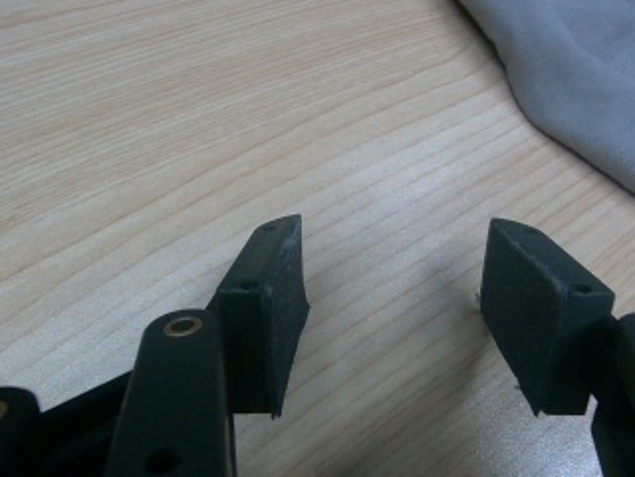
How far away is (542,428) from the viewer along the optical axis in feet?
0.304

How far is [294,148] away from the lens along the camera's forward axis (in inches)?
5.29

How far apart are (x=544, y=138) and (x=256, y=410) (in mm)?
122

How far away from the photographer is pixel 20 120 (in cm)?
14.0

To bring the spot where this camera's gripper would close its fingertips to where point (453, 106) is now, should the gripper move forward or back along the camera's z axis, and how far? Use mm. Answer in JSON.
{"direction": "forward", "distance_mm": 32}

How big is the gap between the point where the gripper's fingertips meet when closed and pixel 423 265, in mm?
9

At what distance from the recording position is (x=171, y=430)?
5.1 centimetres

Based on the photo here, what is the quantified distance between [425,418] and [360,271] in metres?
0.039

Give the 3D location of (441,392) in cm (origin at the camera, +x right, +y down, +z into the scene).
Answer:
(2.9, 3.6, 9.7)

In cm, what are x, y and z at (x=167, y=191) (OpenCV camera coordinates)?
(-4.2, -1.3, 12.6)

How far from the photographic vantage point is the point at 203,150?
0.439 ft

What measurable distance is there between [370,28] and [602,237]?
0.112 metres

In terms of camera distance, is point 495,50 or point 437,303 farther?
point 495,50

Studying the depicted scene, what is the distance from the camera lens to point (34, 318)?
0.355 feet

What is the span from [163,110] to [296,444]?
10.8 centimetres

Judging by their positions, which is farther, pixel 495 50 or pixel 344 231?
pixel 495 50

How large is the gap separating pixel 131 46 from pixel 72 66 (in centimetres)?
2.1

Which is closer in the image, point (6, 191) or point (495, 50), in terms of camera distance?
point (6, 191)

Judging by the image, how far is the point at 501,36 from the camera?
15.1 centimetres

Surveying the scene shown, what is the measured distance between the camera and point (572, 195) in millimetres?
124

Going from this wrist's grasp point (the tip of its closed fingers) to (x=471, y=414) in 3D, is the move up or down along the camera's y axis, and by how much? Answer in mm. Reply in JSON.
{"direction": "down", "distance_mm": 33}

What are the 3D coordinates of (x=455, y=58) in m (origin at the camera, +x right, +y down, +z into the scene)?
(0.051, -0.067, 0.155)

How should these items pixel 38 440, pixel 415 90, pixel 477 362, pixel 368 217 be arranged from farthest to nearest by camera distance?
pixel 415 90 → pixel 368 217 → pixel 477 362 → pixel 38 440

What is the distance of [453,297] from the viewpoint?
0.358ft

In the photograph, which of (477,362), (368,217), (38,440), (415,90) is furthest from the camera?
(415,90)

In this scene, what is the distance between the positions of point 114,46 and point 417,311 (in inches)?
5.47

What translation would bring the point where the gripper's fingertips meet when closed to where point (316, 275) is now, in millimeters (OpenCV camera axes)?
(-20, 3, 2)
